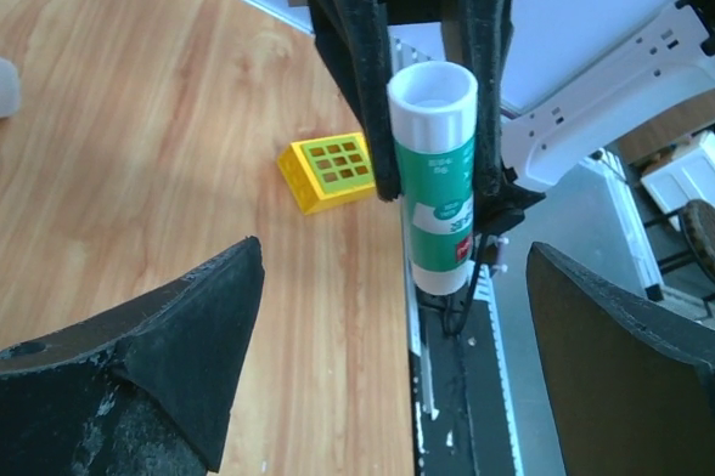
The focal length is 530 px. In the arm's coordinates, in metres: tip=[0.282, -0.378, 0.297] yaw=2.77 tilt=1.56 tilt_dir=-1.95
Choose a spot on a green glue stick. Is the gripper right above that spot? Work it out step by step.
Green glue stick: pixel (433, 88)
Going straight down, the gripper lands at: (393, 251)
Offset right in the image ≈ -0.021 m, ignoring height (the point only appears right of the landing spot because of the viewpoint)
Offset up in the image ≈ 0.012 m
Image right, in the arm's axes = (cos(yaw), sin(yaw)) = (cos(2.77), sin(2.77)) = (-0.932, 0.363)
Image up, in the arm's axes = (-sin(yaw), cos(yaw)) = (-0.363, -0.932)
Move = offset right × image right + offset up × image up = -0.021 × (-0.932, 0.363) + 0.012 × (-0.363, -0.932) = (0.015, -0.019) m
Goal = tip + move = (0.282, -0.378) + (0.015, -0.019) = (0.297, -0.397) m
Distance to move = √(0.015² + (-0.019)²) = 0.024 m
Lined up (within 0.02 m)? 0.024 ≥ 0.02, so no
